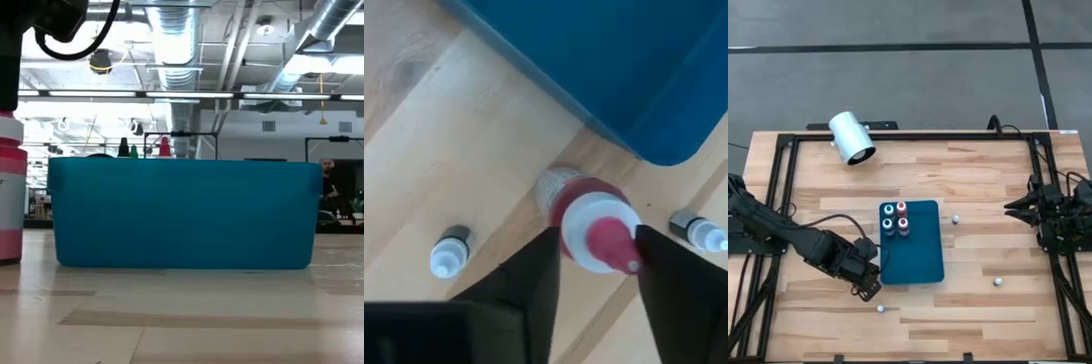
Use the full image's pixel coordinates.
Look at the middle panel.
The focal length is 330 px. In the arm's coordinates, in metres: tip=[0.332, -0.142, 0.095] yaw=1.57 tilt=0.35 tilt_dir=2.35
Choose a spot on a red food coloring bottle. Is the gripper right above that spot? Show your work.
Red food coloring bottle: pixel (583, 207)
Going straight down, the gripper lands at: (600, 242)
Error right in the image ≈ -0.004 m
Error up in the image ≈ 0.010 m
Image right, in the arm's axes = (cos(yaw), sin(yaw)) = (cos(1.57), sin(1.57)) = (0.001, 1.000)
Image up, in the arm's axes = (-sin(yaw), cos(yaw)) = (-1.000, 0.001)
Move = error right × image right + error up × image up = -0.004 × (0.001, 1.000) + 0.010 × (-1.000, 0.001) = (-0.010, -0.004) m
New position = tip + move = (0.332, -0.142) + (-0.010, -0.004) = (0.322, -0.146) m
Distance to move = √((-0.010)² + (-0.004)²) = 0.011 m
Lined up (within 0.02 m)? 0.011 < 0.02, so yes
